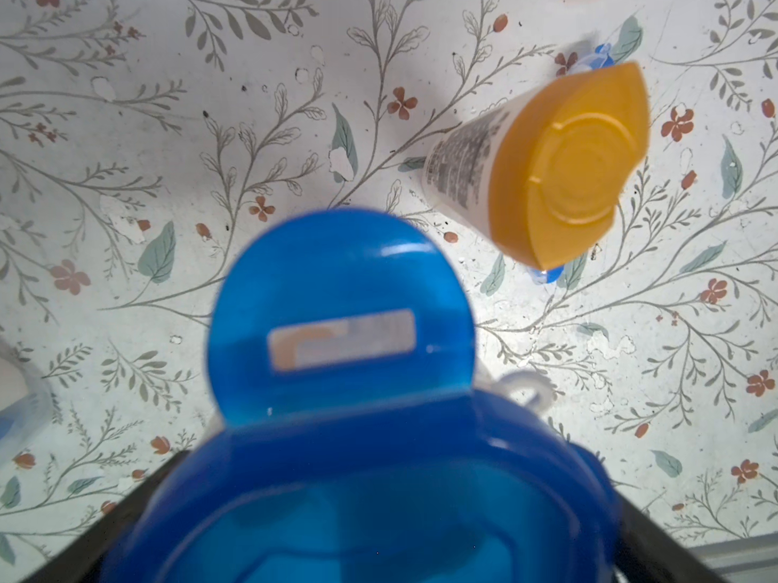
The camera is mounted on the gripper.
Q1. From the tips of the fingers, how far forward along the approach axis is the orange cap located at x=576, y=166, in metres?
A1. ~0.019 m

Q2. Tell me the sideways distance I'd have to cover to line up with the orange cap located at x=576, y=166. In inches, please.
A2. right: 1.7 in

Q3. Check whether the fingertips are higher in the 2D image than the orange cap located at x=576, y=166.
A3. no

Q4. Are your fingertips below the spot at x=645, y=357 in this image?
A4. yes

